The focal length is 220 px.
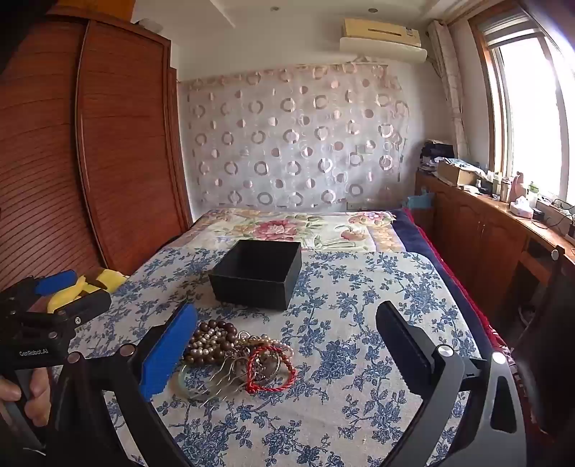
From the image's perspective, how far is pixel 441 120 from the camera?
5.360ft

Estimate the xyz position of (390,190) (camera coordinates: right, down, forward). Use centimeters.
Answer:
(106.7, -53.3, 204.1)

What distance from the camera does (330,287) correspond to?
1.245 ft

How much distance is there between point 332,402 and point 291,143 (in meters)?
2.15

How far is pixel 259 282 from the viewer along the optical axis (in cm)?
31.7

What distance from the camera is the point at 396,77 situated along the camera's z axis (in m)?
1.54

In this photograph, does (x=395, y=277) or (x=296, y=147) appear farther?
(x=296, y=147)

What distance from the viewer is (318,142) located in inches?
77.93

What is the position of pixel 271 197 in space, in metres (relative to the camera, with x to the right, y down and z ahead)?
(-0.156, -0.465, 2.274)

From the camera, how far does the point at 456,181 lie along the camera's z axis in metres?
1.27

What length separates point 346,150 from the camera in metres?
1.97

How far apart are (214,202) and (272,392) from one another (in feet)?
7.78

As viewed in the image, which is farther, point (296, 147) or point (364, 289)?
point (296, 147)

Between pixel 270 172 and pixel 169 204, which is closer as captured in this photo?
pixel 169 204

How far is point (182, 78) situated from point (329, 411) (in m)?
2.84

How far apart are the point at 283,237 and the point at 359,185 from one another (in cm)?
124.4

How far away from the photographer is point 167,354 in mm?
74
